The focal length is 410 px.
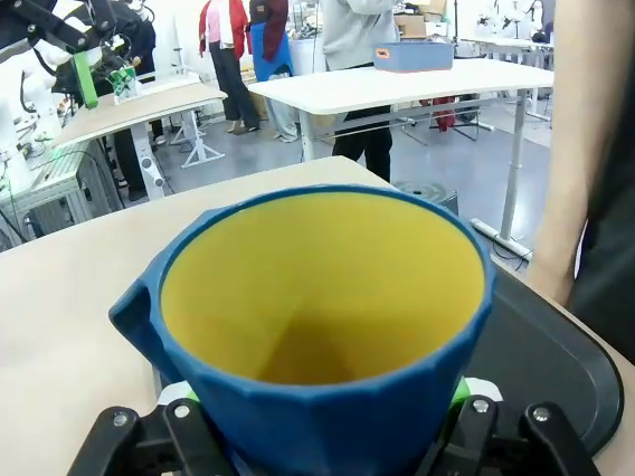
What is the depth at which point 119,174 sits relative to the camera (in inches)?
102.08

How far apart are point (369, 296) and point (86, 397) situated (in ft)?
0.752

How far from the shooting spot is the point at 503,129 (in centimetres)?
348.7

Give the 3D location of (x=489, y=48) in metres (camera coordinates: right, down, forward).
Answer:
(1.860, -2.099, 3.816)

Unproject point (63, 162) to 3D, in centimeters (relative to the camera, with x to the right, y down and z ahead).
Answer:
(-100.8, -30.7, 136.1)

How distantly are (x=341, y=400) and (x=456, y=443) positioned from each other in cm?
3.8

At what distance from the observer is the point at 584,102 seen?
26.4 cm

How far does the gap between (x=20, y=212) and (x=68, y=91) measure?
1.079 metres

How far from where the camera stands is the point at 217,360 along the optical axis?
0.372 ft

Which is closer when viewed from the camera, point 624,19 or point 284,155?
point 624,19

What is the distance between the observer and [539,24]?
177.45 inches

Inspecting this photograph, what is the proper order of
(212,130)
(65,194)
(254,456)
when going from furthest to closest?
1. (212,130)
2. (65,194)
3. (254,456)

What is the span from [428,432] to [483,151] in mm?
3290

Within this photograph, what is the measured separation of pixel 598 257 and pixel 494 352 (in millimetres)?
126

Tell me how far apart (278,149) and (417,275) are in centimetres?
333.7

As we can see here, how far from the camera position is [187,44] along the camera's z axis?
355.2 centimetres

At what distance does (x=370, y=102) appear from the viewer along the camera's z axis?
3.056 ft

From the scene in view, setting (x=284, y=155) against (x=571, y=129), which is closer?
(x=571, y=129)

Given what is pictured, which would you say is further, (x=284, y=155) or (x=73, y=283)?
(x=284, y=155)

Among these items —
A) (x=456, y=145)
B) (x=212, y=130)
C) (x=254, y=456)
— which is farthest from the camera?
(x=212, y=130)

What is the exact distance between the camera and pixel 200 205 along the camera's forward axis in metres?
0.487

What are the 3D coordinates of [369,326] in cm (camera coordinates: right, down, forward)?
(1.8, 3.1, 13.9)

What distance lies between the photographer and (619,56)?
8.84 inches
